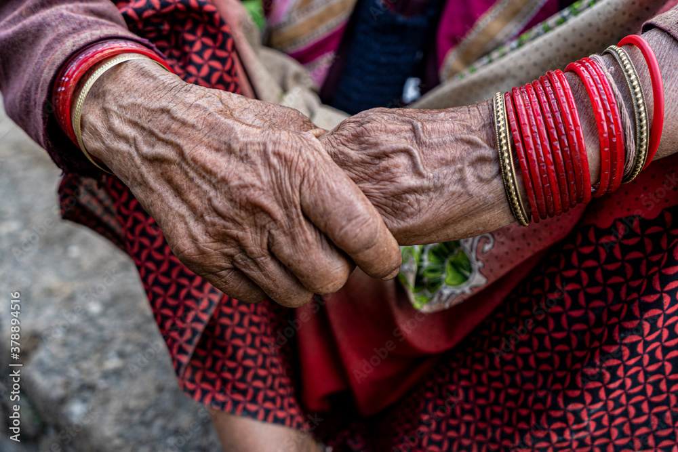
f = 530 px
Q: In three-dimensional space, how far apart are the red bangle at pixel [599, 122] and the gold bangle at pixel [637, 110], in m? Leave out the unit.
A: 0.02
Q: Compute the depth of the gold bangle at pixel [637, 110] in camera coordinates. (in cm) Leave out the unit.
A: 26
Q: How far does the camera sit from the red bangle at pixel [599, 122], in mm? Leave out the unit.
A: 262
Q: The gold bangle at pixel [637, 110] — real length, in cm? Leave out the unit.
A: 6
